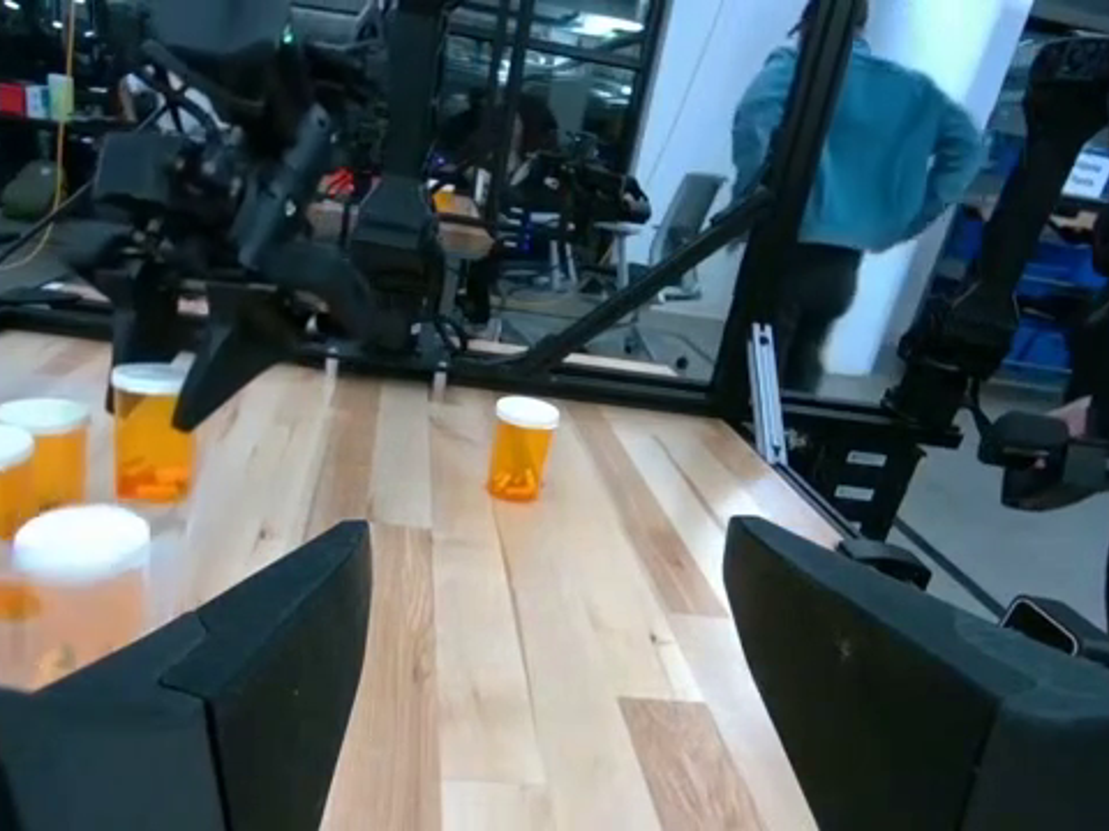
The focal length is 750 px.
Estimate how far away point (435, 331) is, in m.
0.78
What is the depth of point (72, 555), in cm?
27.5
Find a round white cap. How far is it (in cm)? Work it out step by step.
Location: (84, 541)
Edges: (15, 544), (149, 544)
Apparent span = 149 - 15 = 134 px
Actual span ≈ 4.6 cm
Depth = focal length * actual span / apparent span = 750 * 4.6 / 134 = 25.7 cm
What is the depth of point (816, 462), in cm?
80.3
